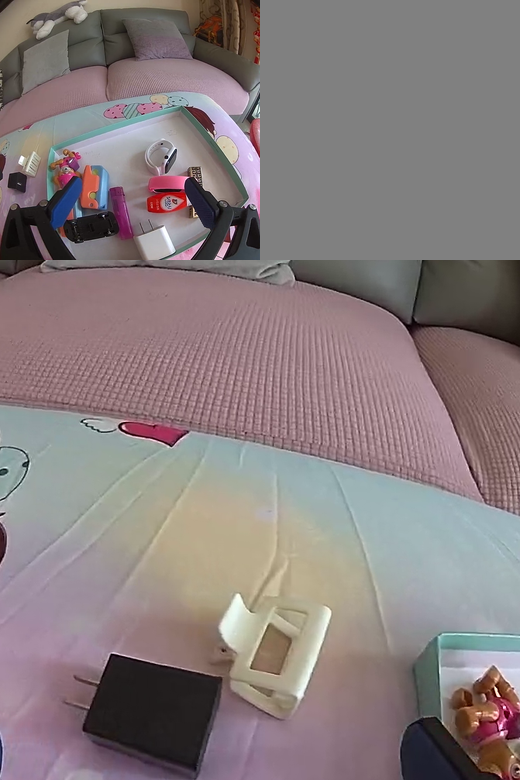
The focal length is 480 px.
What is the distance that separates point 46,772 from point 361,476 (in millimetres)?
286

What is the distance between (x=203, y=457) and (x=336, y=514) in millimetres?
101

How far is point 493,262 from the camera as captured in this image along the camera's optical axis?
2.375 ft

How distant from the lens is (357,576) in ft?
0.903

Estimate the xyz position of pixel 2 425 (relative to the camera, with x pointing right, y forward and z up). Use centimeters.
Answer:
(-19.9, 33.1, 8.0)

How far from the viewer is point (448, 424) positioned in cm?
49.3

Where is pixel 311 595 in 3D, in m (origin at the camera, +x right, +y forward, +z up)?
(0.029, 0.260, -0.041)

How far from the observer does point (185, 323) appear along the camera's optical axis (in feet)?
1.670

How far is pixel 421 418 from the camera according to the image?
46.1cm

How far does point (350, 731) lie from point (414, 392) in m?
0.411

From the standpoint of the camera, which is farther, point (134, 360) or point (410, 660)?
point (134, 360)

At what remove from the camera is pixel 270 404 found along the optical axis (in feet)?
1.393

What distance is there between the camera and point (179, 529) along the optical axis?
0.279m

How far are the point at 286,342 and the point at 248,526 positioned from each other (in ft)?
1.010

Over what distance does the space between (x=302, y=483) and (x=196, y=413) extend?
129 millimetres

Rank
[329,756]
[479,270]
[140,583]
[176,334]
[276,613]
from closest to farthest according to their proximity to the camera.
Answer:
[329,756] → [276,613] → [140,583] → [176,334] → [479,270]

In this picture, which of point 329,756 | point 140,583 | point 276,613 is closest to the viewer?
point 329,756

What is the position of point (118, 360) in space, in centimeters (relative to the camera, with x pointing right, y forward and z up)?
(-13.4, 43.8, 16.1)

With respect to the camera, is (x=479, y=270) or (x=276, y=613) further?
(x=479, y=270)

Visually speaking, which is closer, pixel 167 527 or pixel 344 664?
pixel 344 664

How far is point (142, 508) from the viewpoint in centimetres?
28.6

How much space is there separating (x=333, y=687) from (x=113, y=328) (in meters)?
0.443

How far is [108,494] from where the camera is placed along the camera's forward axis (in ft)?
0.953
